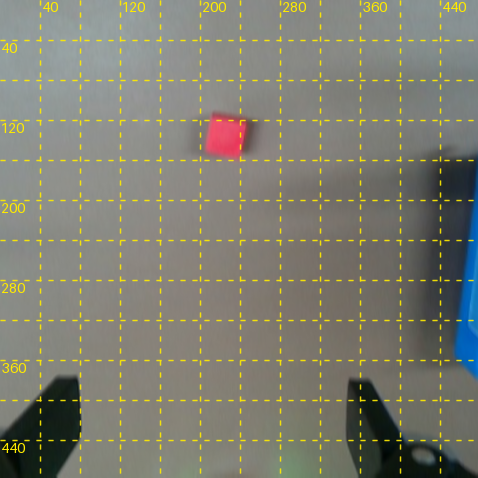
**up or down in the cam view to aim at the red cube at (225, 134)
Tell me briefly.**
It's up.

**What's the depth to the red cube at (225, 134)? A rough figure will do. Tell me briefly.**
Depth: 42 centimetres.

